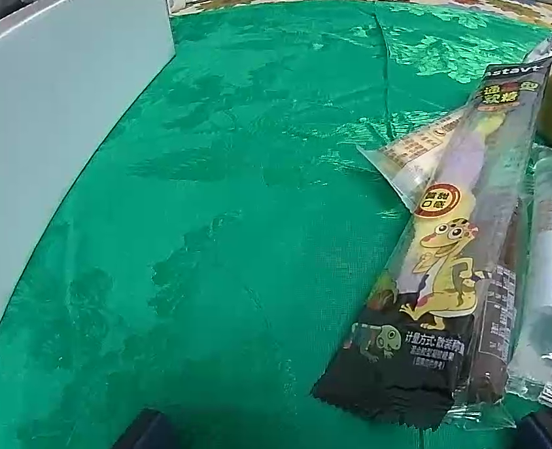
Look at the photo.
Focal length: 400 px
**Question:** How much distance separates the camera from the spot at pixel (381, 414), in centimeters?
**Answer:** I'd say 9.9 cm.

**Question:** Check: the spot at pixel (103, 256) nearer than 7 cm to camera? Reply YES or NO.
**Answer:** NO

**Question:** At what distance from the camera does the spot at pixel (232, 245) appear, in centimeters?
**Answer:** 16.0 cm, roughly.

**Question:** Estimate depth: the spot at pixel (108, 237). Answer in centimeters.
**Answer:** It's 17.5 cm away.

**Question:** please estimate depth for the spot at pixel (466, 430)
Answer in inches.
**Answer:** I'd estimate 3.7 in.

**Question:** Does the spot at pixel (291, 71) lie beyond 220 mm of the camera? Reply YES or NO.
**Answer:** YES

